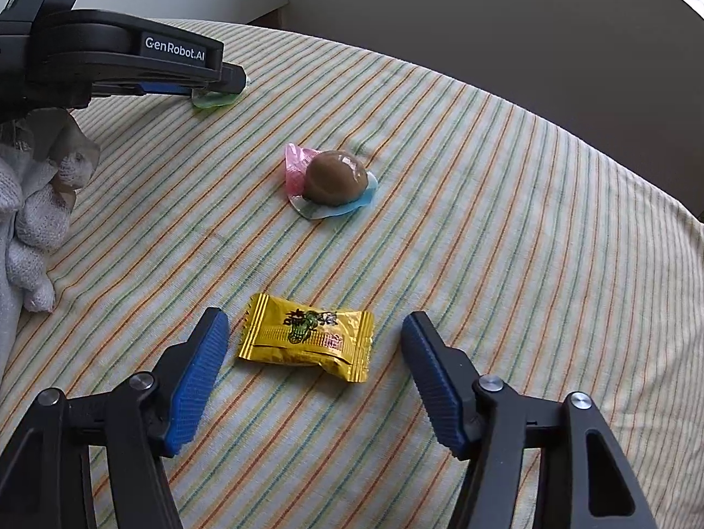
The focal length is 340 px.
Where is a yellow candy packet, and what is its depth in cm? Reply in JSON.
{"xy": [283, 332], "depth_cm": 11.3}
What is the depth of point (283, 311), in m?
0.120
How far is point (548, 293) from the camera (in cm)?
12.0
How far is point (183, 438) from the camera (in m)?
0.067
